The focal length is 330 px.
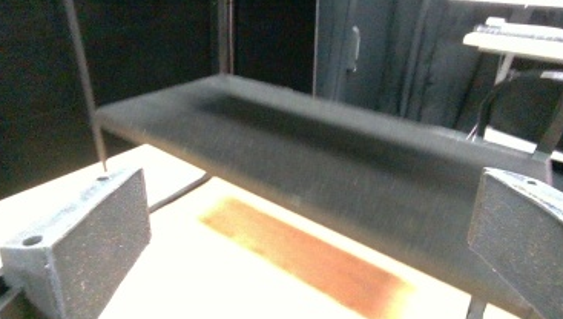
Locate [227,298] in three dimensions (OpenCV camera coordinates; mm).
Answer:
(-43, 111, 269)

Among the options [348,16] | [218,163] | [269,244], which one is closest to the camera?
[218,163]

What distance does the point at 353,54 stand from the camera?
5.698ft

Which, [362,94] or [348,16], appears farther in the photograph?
[362,94]

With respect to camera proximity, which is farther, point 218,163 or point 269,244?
point 269,244

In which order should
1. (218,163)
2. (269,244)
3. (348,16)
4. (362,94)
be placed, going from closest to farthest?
(218,163) < (269,244) < (348,16) < (362,94)

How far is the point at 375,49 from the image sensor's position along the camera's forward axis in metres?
1.993

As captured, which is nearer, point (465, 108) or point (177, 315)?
point (177, 315)

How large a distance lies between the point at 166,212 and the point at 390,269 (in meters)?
0.232

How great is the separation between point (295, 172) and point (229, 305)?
12.1cm

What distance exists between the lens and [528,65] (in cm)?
152.8

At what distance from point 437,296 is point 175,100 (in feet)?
0.999

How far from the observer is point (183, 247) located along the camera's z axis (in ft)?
1.026

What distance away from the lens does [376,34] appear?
6.319ft

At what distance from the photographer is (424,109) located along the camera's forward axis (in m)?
2.157

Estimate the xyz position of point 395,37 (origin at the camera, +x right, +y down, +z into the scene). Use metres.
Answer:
(0.722, -0.777, 2.107)

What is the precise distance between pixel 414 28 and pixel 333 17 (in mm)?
691

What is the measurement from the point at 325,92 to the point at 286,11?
657 mm

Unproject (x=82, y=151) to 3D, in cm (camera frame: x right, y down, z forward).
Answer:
(-32.0, -1.4, 53.1)

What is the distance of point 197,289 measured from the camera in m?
0.275

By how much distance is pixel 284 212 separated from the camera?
0.366 m

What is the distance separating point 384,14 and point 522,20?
0.676 meters

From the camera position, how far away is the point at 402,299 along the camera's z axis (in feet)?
0.905
